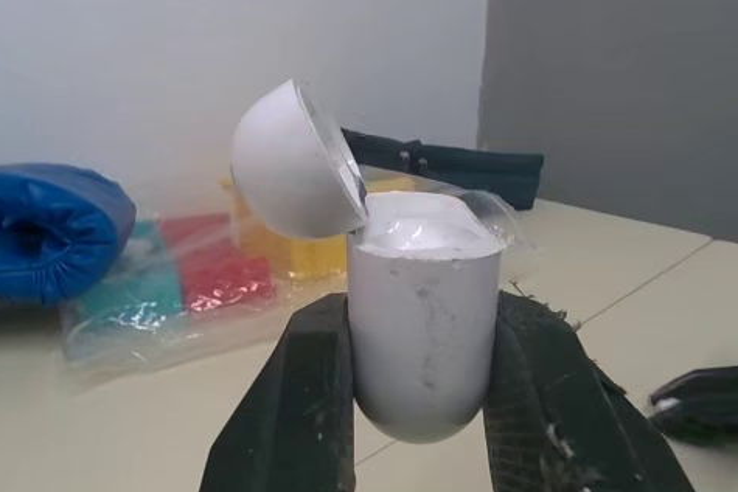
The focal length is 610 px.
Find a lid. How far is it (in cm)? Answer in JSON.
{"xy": [297, 177], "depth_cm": 7.4}
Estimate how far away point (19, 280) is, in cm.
41.4
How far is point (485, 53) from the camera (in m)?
0.903
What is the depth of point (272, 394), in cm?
6.9
